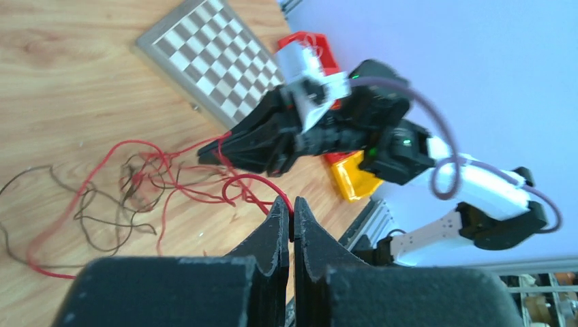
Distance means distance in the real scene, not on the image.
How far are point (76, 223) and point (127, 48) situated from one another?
297 mm

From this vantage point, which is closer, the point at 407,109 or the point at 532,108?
the point at 407,109

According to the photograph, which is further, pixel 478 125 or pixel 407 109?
pixel 478 125

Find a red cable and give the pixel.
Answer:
(255, 176)

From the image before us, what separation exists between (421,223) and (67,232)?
3.118 ft

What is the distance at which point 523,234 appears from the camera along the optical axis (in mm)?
438

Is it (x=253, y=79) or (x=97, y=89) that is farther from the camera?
(x=253, y=79)

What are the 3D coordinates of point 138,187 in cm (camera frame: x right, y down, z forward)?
(-23.4, 3.2, 44.1)

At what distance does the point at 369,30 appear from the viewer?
2.855 feet

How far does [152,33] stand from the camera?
0.510 m

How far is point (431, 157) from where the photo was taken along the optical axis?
0.378 metres

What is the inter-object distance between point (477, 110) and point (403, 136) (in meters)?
0.565

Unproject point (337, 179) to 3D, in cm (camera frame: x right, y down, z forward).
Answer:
(11.8, 3.7, 82.0)

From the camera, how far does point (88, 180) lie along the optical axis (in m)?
0.395

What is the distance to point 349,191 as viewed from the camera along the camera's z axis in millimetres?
814

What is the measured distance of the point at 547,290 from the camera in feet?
13.224

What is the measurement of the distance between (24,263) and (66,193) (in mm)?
88

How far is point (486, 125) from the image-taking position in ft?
2.594
